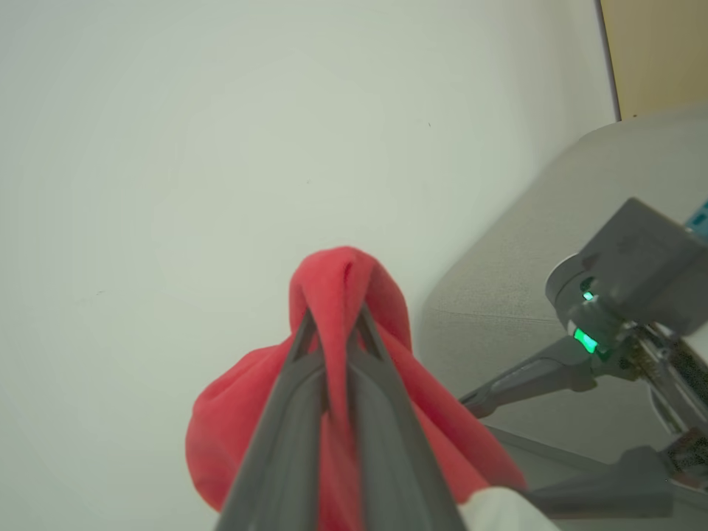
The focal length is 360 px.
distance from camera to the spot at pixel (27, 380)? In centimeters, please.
roughly 33.6 cm
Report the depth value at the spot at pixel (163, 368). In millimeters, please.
roughly 420 mm
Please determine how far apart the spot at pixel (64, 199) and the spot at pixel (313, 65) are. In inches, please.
roughly 14.6 in
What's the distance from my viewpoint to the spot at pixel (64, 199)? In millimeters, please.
roughly 344 mm
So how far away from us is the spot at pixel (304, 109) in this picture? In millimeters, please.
roughly 519 mm
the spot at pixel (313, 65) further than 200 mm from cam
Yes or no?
yes
